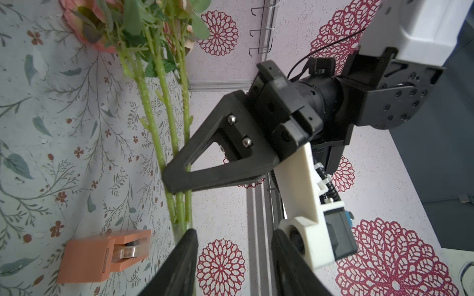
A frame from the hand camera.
Say whether the orange dispenser is left of the gripper. Answer yes or no. yes
Depth reading at the orange dispenser, in millimetres? Roughly is fine. That's 211 mm.
Up or down from the gripper's aim in the wrist cam: how far to the orange dispenser, in millimetres? Roughly is fine. 124 mm down in the tool frame.
